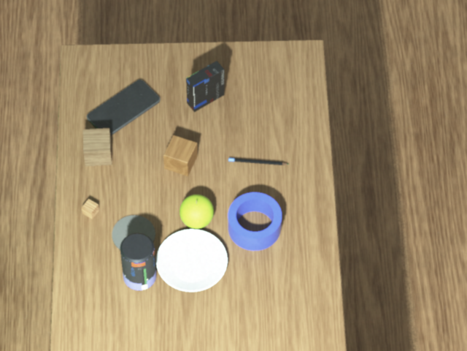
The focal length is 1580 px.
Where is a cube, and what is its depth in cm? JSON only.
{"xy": [180, 155], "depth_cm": 324.4}
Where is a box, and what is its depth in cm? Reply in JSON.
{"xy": [205, 86], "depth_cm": 331.2}
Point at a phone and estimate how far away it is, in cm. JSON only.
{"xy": [124, 107], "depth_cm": 336.1}
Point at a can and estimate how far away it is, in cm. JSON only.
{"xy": [138, 261], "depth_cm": 303.7}
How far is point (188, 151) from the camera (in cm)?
324.8
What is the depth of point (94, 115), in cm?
334.9
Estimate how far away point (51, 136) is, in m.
4.08
